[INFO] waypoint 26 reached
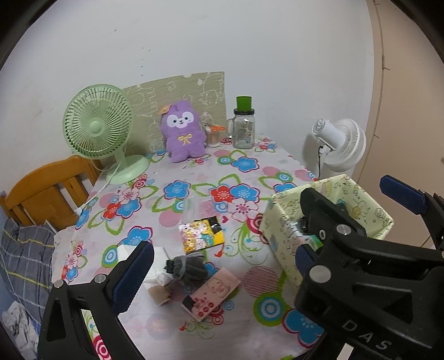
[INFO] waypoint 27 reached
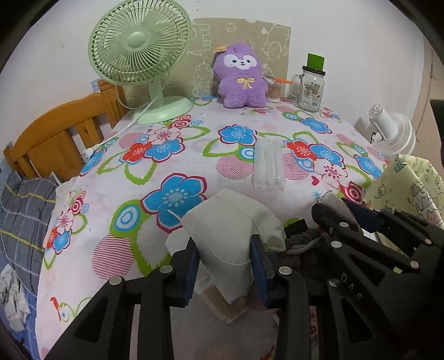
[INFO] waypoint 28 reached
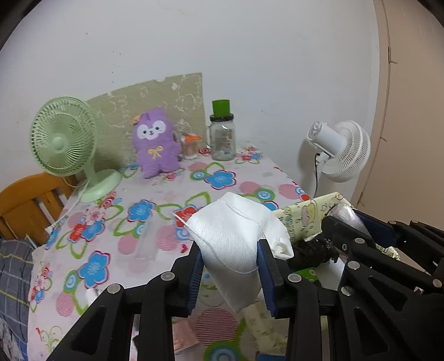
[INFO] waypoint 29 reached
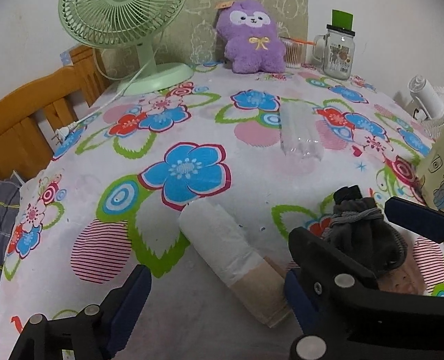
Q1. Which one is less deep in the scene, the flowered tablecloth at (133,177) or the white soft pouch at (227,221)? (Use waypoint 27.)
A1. white soft pouch

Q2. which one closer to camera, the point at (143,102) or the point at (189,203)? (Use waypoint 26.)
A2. point at (189,203)

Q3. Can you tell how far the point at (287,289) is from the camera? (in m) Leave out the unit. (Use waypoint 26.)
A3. 0.215

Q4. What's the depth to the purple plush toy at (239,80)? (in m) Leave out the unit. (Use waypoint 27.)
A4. 0.367

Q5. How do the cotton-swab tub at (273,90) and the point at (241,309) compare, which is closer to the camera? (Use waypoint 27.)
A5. point at (241,309)

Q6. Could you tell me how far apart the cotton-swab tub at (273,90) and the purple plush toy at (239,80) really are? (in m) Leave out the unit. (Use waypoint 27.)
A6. 0.131

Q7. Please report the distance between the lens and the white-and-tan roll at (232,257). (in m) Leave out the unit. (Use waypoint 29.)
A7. 0.121

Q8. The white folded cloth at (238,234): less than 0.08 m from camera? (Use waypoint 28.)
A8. No.

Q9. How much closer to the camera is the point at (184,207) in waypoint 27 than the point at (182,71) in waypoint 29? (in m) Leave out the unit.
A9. 0.207

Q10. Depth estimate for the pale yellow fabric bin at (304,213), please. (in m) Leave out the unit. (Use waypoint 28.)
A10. 0.239

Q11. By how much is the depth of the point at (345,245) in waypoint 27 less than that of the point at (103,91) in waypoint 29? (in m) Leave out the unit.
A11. 0.389

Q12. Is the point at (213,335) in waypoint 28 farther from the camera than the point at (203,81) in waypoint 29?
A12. No.

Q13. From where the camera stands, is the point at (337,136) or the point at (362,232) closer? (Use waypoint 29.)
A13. point at (362,232)

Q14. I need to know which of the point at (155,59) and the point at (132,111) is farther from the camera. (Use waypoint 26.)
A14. point at (155,59)

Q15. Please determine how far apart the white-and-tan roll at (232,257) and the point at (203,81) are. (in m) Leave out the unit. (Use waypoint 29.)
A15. 0.363

